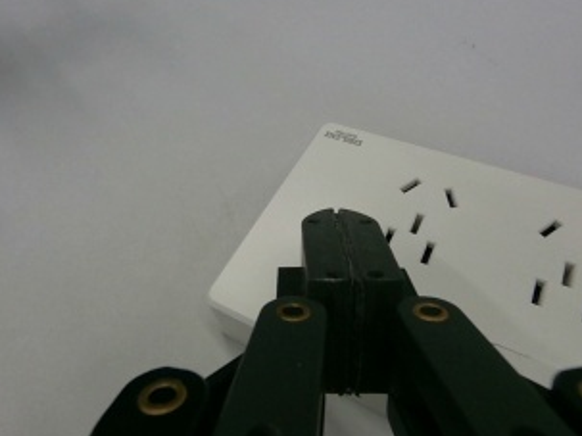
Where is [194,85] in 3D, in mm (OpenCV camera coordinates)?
(-53, -73, 231)

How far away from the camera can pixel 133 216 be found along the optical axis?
180 mm

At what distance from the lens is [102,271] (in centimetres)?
16.4

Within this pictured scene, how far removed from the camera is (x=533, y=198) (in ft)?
0.43

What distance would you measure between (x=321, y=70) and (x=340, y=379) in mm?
189

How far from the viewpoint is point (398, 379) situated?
66mm

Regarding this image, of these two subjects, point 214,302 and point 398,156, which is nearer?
point 214,302

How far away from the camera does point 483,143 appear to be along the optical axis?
0.595 ft

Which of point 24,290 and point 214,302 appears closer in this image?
point 214,302

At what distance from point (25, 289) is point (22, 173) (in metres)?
0.07

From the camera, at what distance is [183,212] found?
0.18 meters

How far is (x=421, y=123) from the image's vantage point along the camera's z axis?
0.19 m

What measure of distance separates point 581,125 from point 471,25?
0.302 feet

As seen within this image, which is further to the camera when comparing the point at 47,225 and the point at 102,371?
the point at 47,225

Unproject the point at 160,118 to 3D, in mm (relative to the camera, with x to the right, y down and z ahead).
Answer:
(-68, -52, 217)

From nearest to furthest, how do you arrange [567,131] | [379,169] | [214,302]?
[214,302]
[379,169]
[567,131]

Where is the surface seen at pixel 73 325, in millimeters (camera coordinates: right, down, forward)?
(-78, 39, 152)

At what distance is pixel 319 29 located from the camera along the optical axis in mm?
251

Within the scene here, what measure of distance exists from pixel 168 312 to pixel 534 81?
199mm

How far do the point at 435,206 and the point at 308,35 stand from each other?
160 millimetres

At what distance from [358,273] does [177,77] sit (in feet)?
0.67

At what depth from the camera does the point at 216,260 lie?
16.1 centimetres

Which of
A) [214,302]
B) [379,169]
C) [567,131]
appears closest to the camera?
[214,302]
